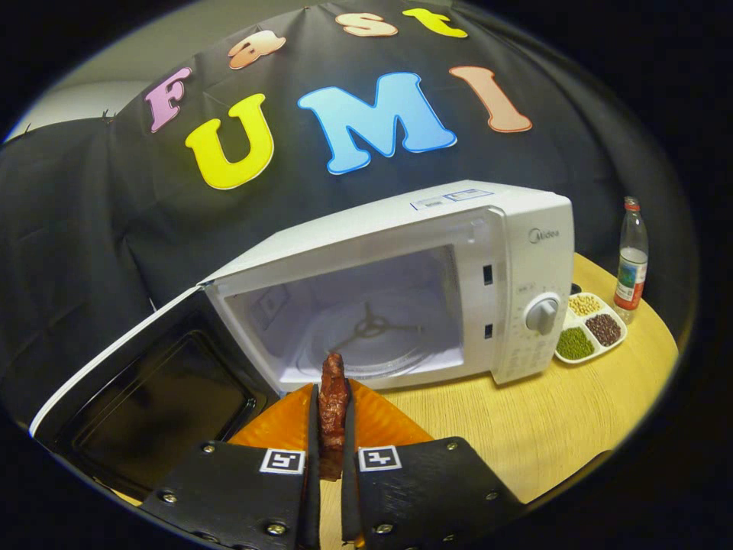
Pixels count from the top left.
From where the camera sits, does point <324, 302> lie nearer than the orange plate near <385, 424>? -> no
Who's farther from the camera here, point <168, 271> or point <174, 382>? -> point <168, 271>
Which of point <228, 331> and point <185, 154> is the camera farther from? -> point <185, 154>
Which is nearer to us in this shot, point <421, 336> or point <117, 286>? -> point <421, 336>
